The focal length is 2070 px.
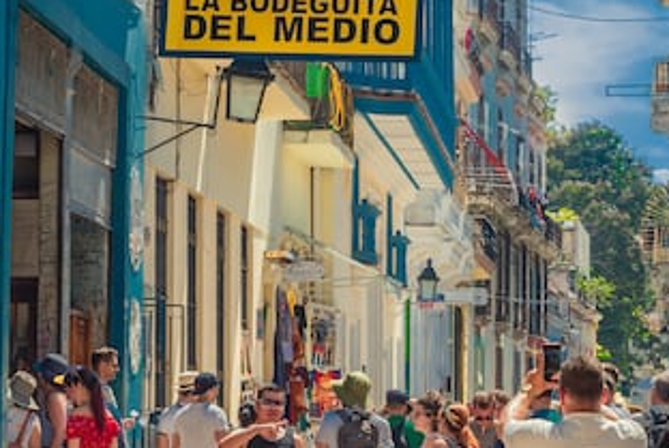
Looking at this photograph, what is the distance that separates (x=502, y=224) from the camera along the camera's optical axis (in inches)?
2181

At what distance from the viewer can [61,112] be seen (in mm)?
16006

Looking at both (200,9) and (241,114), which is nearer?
(200,9)

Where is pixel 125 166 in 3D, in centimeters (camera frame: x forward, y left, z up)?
(1812, 183, 51)

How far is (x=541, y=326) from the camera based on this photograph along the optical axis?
6963 centimetres

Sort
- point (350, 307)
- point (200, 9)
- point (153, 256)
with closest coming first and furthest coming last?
1. point (200, 9)
2. point (153, 256)
3. point (350, 307)

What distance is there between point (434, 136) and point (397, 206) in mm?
5670

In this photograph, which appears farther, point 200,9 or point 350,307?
point 350,307

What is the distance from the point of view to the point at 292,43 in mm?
15132

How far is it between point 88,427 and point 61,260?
81.1 inches

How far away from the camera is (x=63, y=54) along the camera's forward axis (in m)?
16.1

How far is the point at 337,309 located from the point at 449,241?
454 inches

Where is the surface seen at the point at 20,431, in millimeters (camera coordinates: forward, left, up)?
(14072, 2148, -1421)

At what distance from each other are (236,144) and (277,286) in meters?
3.36

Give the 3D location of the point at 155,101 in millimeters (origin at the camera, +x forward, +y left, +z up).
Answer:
(19474, 1684, 1148)

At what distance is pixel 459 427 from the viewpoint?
14467mm

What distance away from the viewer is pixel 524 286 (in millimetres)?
64436

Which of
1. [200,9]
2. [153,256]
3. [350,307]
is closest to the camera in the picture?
[200,9]

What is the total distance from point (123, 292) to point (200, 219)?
4.09m

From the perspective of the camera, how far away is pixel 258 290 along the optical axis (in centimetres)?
2548

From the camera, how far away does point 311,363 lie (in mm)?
30379

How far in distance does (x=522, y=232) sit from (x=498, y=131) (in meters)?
2.97
